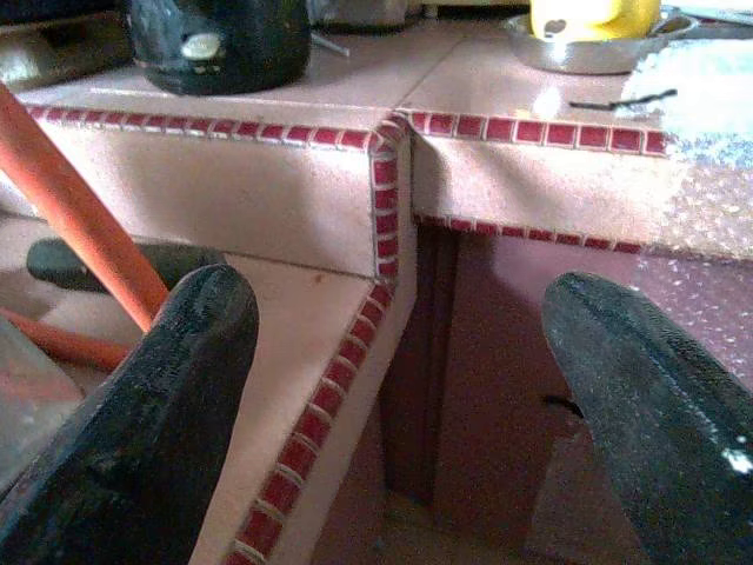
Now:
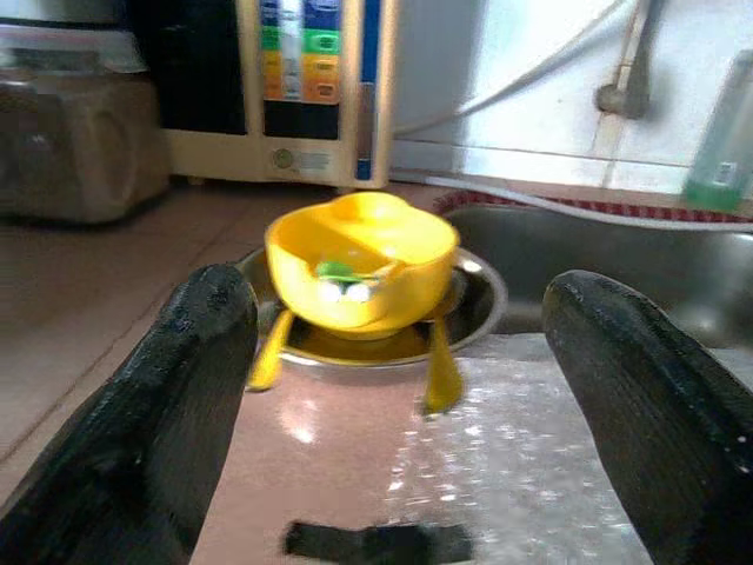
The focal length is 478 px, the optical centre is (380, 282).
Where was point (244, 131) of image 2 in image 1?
out of view
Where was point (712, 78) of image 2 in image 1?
out of view
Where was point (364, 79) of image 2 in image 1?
out of view
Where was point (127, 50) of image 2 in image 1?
out of view
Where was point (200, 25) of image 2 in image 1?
out of view
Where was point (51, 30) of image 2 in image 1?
out of view
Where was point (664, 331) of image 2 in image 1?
on the gripper
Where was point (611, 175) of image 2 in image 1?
out of view
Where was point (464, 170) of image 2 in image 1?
out of view
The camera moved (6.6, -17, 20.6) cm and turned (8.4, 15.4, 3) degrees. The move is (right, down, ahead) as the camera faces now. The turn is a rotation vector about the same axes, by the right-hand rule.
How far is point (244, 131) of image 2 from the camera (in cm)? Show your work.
In image 1: out of view, so can't triangulate
Depth ~ 42.9 cm
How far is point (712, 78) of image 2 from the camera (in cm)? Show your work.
In image 1: out of view, so can't triangulate
Depth ~ 54.9 cm
